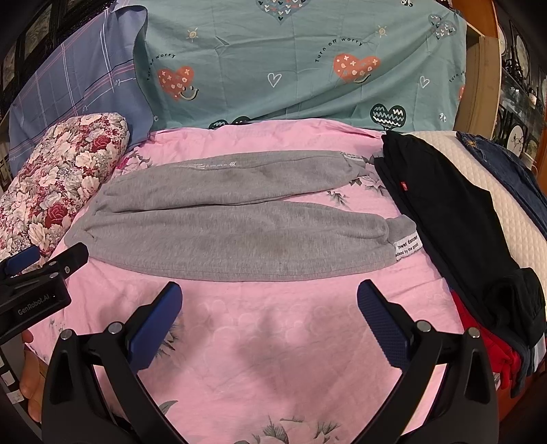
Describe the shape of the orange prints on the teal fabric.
The orange prints are heart-shaped.
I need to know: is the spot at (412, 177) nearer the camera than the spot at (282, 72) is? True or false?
True
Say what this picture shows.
A black two-fingered gripper is held over a bed where a pair of grey pants is laid out on a pink sheet, with other clothes and fabrics around it.
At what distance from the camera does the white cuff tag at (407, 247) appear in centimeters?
29.3
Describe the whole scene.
Grey pants lie sideways across a pink sheet with a leafy print, below the open fingers of a black gripper. A teal fabric with hearts is behind them, a floral cushion or cloth is on the left, and black and red clothing lies on the right. Part of a person's hand shows at the lower left edge.
